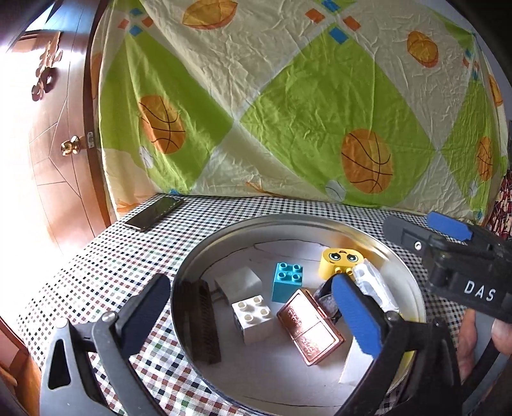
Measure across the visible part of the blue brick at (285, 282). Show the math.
True size ≈ 3.2 cm
Opposite edges: (273, 281), (302, 285)
Size in the image = √((302 - 273)² + (285 - 281)²) = 29 px
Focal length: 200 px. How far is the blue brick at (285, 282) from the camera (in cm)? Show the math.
Depth = focal length · true size / size in the image = 200 · 3.2 / 29 = 22.1 cm
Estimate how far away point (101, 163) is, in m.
0.49
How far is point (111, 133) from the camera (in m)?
0.42
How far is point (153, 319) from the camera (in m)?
0.08
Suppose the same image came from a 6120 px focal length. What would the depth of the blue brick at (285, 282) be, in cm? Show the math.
Depth = focal length · true size / size in the image = 6120 · 3.2 / 29 = 675.3 cm
